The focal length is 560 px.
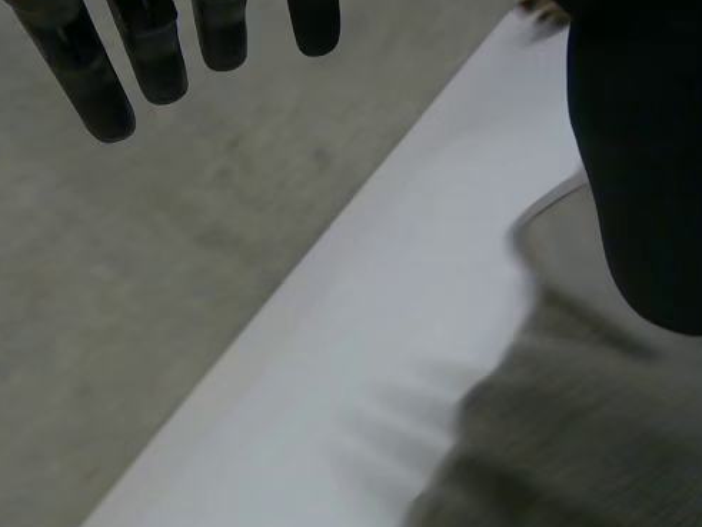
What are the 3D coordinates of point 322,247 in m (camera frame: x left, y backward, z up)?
(0.037, -0.718, 0.020)

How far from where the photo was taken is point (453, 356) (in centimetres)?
33.5

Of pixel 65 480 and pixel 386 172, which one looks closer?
pixel 65 480

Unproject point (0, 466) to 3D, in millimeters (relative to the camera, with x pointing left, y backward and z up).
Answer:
(387, -600, -224)

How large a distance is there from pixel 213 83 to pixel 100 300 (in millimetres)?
302

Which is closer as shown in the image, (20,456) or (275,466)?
(275,466)

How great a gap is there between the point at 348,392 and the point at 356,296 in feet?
0.416

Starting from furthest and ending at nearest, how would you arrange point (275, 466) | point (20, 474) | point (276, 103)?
1. point (276, 103)
2. point (20, 474)
3. point (275, 466)

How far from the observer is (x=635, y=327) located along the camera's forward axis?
250mm

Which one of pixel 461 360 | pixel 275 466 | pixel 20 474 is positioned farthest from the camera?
pixel 20 474

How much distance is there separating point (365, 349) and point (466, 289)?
3.62 inches

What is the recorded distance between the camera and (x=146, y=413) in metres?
0.667

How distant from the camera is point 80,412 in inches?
25.04

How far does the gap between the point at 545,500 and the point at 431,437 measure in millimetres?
83

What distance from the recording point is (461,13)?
0.867 metres

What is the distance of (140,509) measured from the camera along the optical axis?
1.748 ft

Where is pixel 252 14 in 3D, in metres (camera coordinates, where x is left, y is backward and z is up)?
(0.128, -0.724, 0.324)

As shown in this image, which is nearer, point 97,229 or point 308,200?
point 97,229

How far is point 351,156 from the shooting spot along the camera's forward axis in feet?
2.579

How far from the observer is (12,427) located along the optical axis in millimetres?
606

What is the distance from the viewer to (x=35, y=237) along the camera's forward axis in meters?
0.616

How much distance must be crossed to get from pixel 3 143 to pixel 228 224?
0.265 meters

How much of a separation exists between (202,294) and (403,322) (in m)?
0.365
